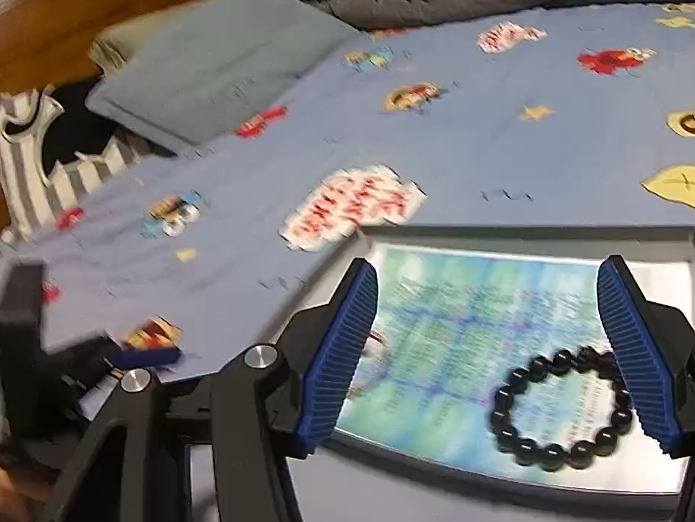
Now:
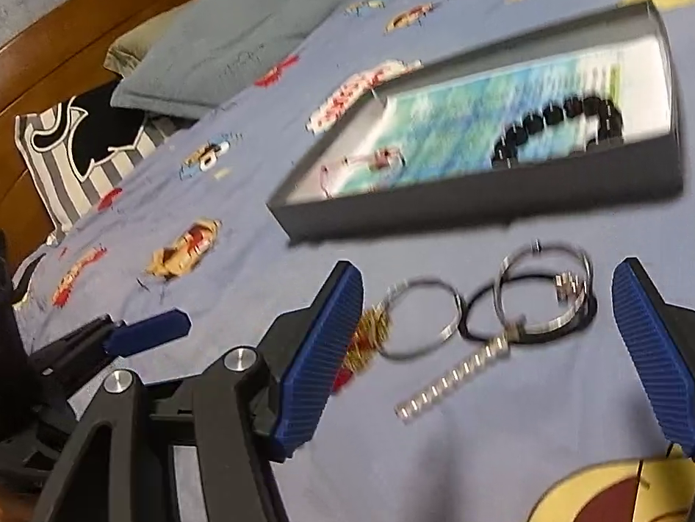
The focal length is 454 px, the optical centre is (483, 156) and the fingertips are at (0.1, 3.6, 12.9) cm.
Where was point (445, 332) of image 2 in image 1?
out of view
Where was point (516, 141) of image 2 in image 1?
[516, 389]
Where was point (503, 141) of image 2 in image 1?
[502, 388]
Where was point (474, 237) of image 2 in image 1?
[459, 506]
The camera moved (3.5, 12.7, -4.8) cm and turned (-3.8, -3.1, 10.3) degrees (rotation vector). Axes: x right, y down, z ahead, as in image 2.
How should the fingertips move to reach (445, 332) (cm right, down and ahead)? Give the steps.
Same point in image 1: out of view, so can't triangulate
Estimated depth ≈ 19.5 cm
Right of the camera ≈ -1.7 cm
Down from the camera ≈ 8.0 cm
Offset = (right, down, depth) − fingertips = (-1.7, 8.0, 19.5) − (0.1, 3.6, 12.9) = (-1.8, 4.4, 6.6) cm
Between the fingers? no
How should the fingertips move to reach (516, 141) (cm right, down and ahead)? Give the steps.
Same point in image 1: (516, 389)
Lens distortion: too large to triangulate
Estimated depth ≈ 30.0 cm
Right of the camera = (x − centre x) × depth ÷ focal length = (516 − 483) × 30.0 ÷ 454 = 2.2 cm
Down from the camera = (y − centre y) × depth ÷ focal length = (141 − 156) × 30.0 ÷ 454 = -1.0 cm
Offset = (right, down, depth) − fingertips = (2.2, -1.0, 30.0) − (0.1, 3.6, 12.9) = (2.1, -4.6, 17.1) cm
Between the fingers? no
